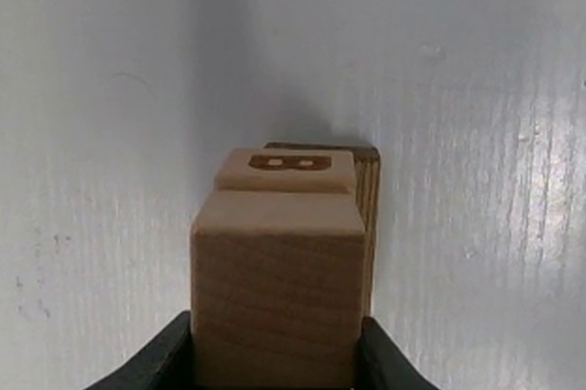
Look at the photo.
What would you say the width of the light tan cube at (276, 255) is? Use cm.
2.9 cm
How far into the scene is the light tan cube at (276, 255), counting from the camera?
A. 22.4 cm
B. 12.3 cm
B.
